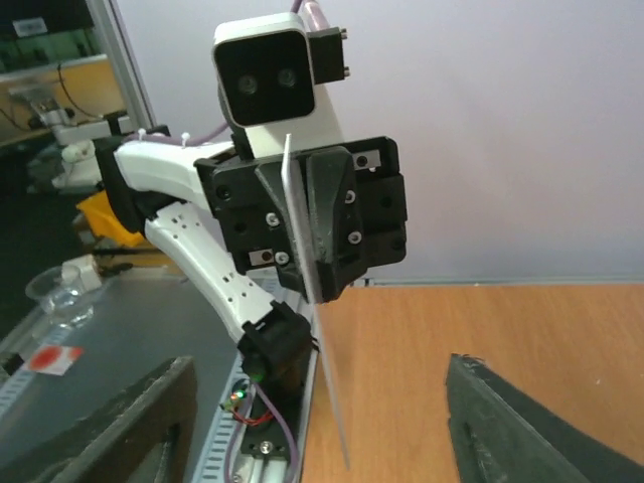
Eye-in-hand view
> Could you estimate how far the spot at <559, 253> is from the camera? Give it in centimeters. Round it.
About 74 centimeters from the camera.
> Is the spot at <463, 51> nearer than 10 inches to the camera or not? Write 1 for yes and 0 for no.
0
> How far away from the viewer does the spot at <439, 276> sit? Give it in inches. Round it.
About 31 inches from the camera.
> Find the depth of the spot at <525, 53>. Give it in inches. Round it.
It's roughly 22 inches from the lens.
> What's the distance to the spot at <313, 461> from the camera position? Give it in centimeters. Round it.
49 centimeters.
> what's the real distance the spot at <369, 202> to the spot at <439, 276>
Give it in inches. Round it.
About 24 inches.
